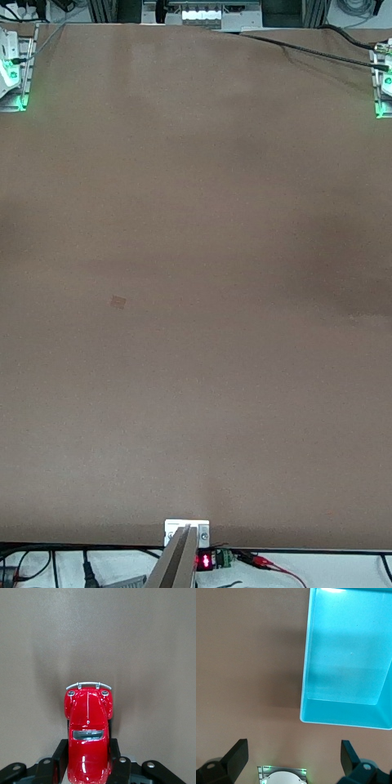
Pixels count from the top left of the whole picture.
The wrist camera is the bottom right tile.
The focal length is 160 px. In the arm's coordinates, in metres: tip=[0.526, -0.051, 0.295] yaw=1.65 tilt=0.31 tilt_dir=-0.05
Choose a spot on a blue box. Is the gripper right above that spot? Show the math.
Blue box: pixel (358, 657)
Spot straight below the gripper: (303, 677)
Offset right in the image ≈ 0.142 m
Offset up in the image ≈ 0.017 m
Image right, in the arm's axes = (cos(yaw), sin(yaw)) = (cos(1.65), sin(1.65)) = (-0.079, 0.997)
Image up, in the arm's axes = (-sin(yaw), cos(yaw)) = (-0.997, -0.079)
Move = offset right × image right + offset up × image up = 0.142 × (-0.079, 0.997) + 0.017 × (-0.997, -0.079) = (-0.028, 0.140) m
Target = tip + move = (0.526, -0.051) + (-0.028, 0.140) = (0.498, 0.089) m
Distance to move = √((-0.028)² + 0.140²) = 0.143 m
Lined up (within 0.02 m)? 0.143 ≥ 0.02, so no
